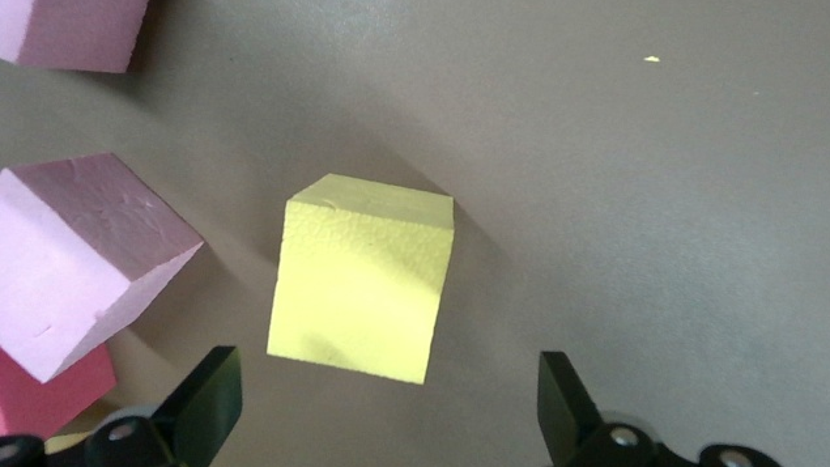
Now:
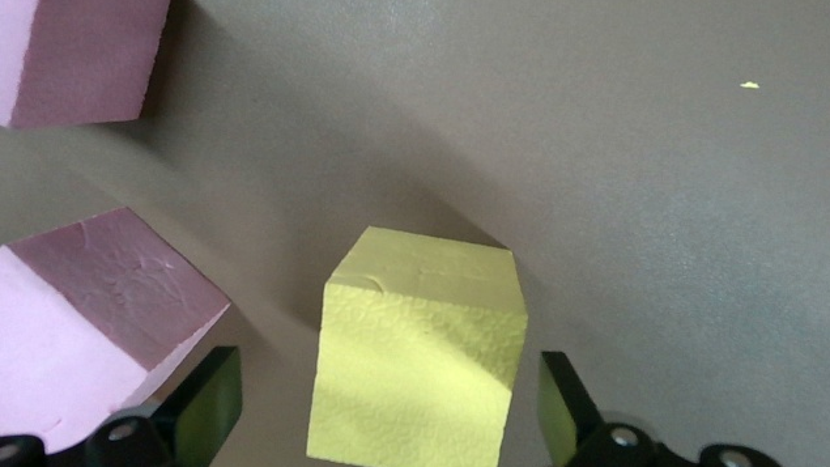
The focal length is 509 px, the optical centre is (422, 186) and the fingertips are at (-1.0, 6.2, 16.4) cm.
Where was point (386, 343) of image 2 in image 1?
[336, 253]
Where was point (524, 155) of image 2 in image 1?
[465, 113]
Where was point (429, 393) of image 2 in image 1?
[371, 297]
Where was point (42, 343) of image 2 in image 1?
[37, 256]
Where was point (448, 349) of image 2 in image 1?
[389, 259]
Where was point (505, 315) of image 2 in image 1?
[435, 230]
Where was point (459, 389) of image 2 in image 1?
[397, 293]
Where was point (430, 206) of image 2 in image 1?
[383, 156]
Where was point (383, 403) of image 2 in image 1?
[332, 307]
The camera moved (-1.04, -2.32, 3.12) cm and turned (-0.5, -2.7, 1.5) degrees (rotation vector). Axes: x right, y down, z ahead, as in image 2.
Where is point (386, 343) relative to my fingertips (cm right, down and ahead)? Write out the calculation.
In image 1: (336, 253)
Lens distortion: small
Without the rotation = (336, 253) rotated by (0.5, 2.7, -1.5) degrees = (362, 250)
Parallax in y = 250 - 343 = -93 px
Pixels from centre = 250 - 186 = 64 px
Depth = (focal length * move down - pixels from centre * move ahead) / parallax = (509 * (-2.32) - 64 * 3.12) / (-93) = (-1180.88 - 199.68) / (-93) = -1380.56 / (-93) = 14.8 cm
Right of the camera = (x - centre x) * depth / focal length = (386 - 422) * 14.8 / 509 = -1.0 cm
Down from the camera = (y - centre y) * depth / focal length = (343 - 186) * 14.8 / 509 = 4.6 cm
From the fingertips = (right, down, depth) - fingertips = (-1.0, 4.6, 14.8) - (-1.0, 6.2, 16.4) = (0.0, -1.6, -1.6) cm
Between the fingers? maybe
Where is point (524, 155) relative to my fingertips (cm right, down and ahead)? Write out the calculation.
In image 1: (465, 113)
Lens distortion: small
Without the rotation = (465, 113) rotated by (0.5, 2.7, -1.5) degrees = (487, 107)
Parallax in y = 107 - 155 = -48 px
Pixels from centre = 107 - 186 = -79 px
Depth = (focal length * move down - pixels from centre * move ahead) / parallax = (509 * (-2.32) - (-79) * 3.12) / (-48) = (-1180.88 - (-246.48)) / (-48) = -934.4 / (-48) = 19.5 cm
Right of the camera = (x - centre x) * depth / focal length = (524 - 422) * 19.5 / 509 = 3.9 cm
Down from the camera = (y - centre y) * depth / focal length = (155 - 186) * 19.5 / 509 = -1.2 cm
From the fingertips = (right, down, depth) - fingertips = (3.9, -1.2, 19.5) - (-1.0, 6.2, 16.4) = (4.9, -7.4, 3.1) cm
Between the fingers? no
